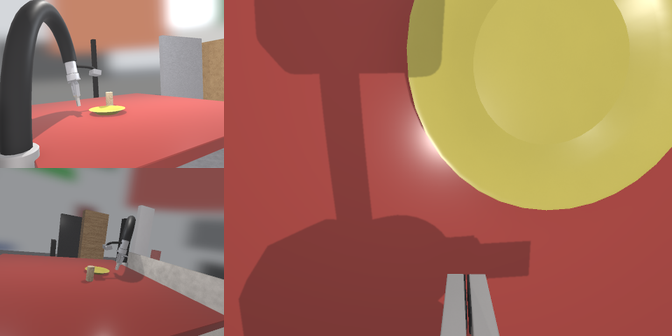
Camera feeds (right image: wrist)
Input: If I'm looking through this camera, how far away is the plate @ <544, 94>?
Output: 6.5 in.
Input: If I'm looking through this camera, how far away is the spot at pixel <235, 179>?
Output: 6.4 in.
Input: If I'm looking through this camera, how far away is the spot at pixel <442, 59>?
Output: 5.8 in.
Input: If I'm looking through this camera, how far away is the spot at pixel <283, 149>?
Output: 6.4 in.
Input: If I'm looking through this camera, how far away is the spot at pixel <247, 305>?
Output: 7.1 in.
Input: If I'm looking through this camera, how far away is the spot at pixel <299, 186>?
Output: 6.6 in.
